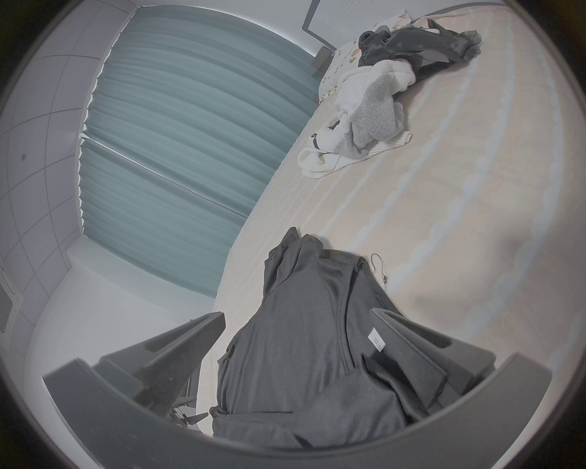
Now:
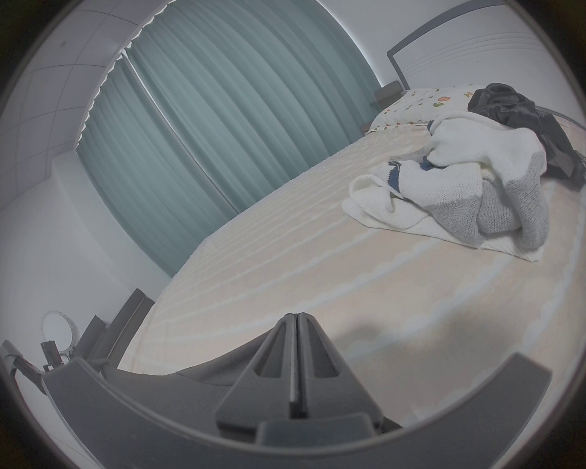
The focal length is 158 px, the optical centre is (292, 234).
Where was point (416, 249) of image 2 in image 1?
[339, 176]
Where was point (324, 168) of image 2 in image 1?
[295, 150]
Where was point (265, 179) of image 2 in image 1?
[257, 180]
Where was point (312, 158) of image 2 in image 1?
[287, 146]
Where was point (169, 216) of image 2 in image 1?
[192, 247]
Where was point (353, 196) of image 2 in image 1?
[301, 166]
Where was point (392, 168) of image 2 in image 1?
[313, 138]
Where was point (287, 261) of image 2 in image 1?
[285, 222]
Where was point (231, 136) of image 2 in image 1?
[213, 159]
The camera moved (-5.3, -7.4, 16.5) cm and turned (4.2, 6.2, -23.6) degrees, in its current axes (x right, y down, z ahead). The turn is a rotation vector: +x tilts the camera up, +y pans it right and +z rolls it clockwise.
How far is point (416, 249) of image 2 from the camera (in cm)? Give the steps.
In image 1: (339, 176)
Lens distortion: too large to triangulate
Depth by eye ≈ 16.5 cm
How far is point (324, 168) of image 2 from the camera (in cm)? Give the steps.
In image 1: (295, 150)
Lens distortion: too large to triangulate
Depth by eye ≈ 76.5 cm
